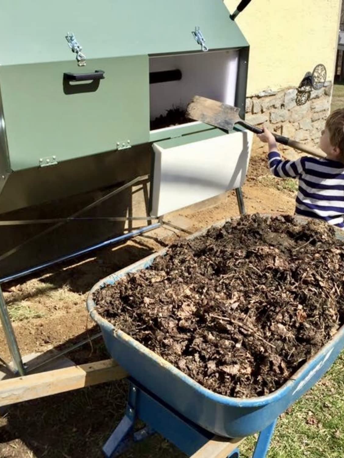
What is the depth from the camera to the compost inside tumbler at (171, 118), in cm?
356.1
